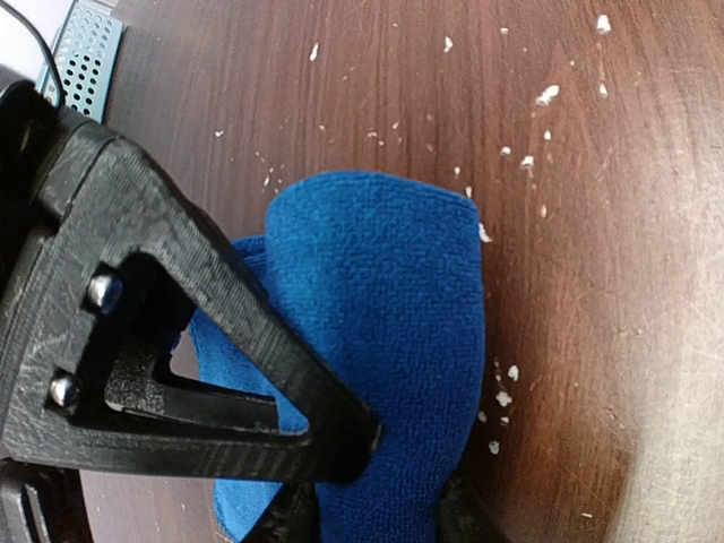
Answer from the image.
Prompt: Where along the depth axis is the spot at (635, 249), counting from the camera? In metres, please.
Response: 0.081 m

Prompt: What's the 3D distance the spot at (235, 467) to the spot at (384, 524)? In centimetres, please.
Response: 3.4 cm

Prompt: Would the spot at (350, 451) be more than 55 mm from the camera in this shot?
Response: Yep

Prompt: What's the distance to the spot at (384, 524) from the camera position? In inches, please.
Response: 2.8 in

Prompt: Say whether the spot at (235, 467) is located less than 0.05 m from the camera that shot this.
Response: Nope

